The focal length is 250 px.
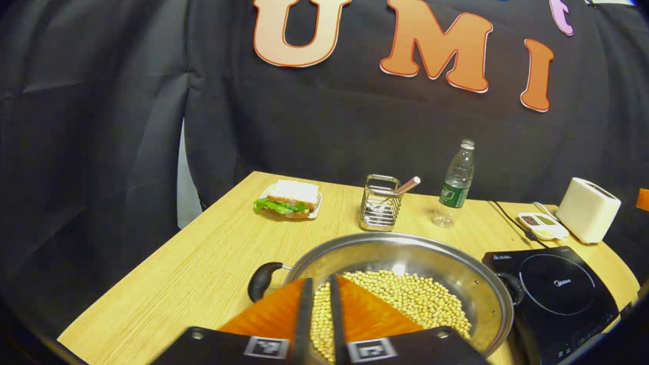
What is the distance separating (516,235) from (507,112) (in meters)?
0.478

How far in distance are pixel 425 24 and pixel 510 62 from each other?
13.41 inches

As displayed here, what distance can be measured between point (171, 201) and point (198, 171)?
16.6 cm

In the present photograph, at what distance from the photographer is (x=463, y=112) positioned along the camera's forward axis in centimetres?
67.5

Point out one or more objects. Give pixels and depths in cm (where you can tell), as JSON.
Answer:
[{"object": "wire holder", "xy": [381, 202]}, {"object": "plate", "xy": [316, 210], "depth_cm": 53.5}, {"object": "wooden table", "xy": [197, 263], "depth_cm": 32.1}, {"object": "water bottle", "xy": [458, 183]}, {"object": "black induction cooktop", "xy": [553, 298]}, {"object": "wide steel pot", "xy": [442, 263], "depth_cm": 32.2}]

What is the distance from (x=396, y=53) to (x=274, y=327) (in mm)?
778

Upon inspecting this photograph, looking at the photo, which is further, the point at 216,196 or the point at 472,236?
the point at 216,196

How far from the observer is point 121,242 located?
1.736 feet

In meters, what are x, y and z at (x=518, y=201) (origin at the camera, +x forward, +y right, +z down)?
(0.754, 0.775, 0.111)

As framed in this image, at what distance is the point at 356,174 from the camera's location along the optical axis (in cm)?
82.5

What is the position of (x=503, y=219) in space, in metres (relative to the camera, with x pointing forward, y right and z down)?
(0.561, 0.515, 0.135)

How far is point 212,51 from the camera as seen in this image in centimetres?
66.7

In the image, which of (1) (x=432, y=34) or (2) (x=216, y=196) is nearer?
(1) (x=432, y=34)

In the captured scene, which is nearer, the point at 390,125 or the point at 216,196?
the point at 390,125

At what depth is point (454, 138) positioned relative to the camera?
719 millimetres

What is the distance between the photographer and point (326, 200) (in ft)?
2.026

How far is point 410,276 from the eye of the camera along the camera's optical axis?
33.6 cm

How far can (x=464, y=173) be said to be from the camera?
49.0 cm
